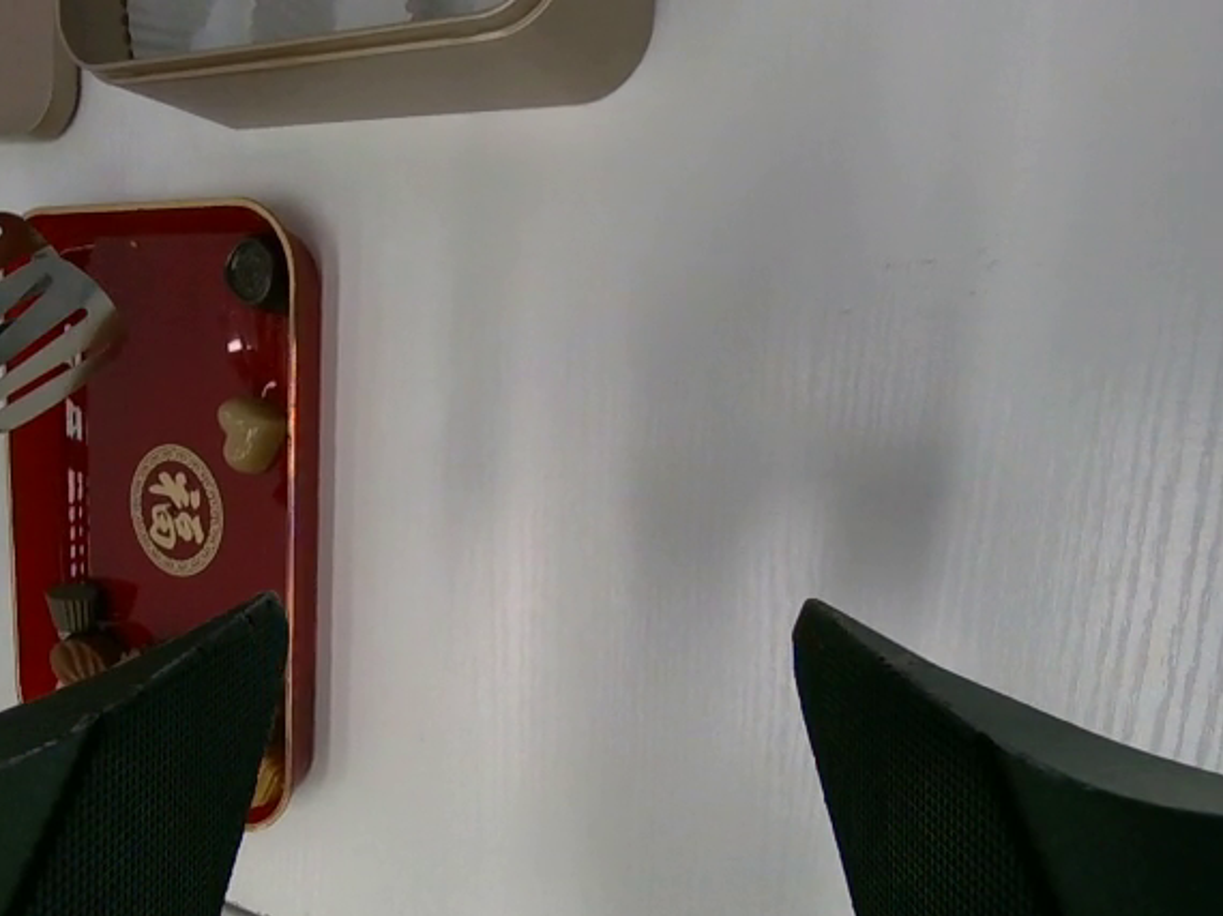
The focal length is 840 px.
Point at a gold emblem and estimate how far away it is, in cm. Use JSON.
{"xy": [174, 494], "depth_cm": 35.0}
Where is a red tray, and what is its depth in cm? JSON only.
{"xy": [89, 462], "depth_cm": 37.2}
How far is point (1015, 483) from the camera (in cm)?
21.4
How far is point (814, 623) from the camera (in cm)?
13.9
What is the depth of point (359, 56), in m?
0.227
